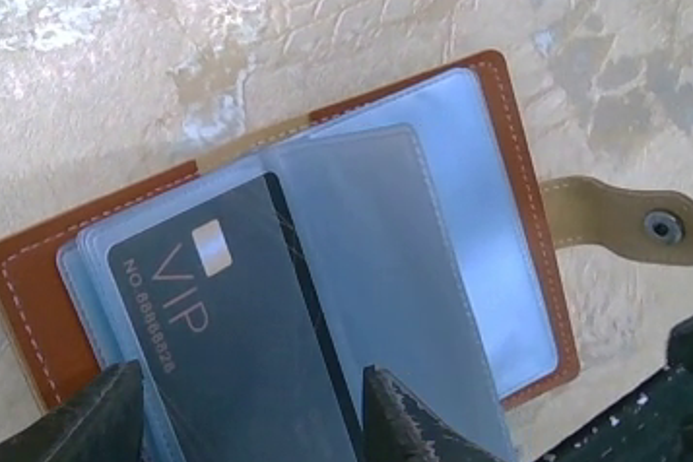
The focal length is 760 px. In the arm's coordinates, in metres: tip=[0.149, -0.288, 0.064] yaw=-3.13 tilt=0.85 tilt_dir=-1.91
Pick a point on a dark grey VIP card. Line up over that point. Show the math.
Dark grey VIP card: pixel (216, 290)
Where the gripper would land: (222, 364)
Offset right in the picture ≈ -0.001 m
Offset up in the picture ≈ 0.016 m
Picture right, in the arm's axes = (cos(yaw), sin(yaw)) = (cos(-3.13), sin(-3.13)) = (-1.000, -0.012)
Picture up, in the arm's axes = (-sin(yaw), cos(yaw)) = (0.012, -1.000)
Move = offset right * picture right + offset up * picture up = -0.001 * (-1.000, -0.012) + 0.016 * (0.012, -1.000) = (0.001, -0.016) m
New position = tip + move = (0.149, -0.288) + (0.001, -0.016) = (0.150, -0.304) m
Distance to move = sqrt(0.001^2 + (-0.016)^2) = 0.016 m
Already lined up (within 0.02 m)? 0.016 < 0.02, so yes
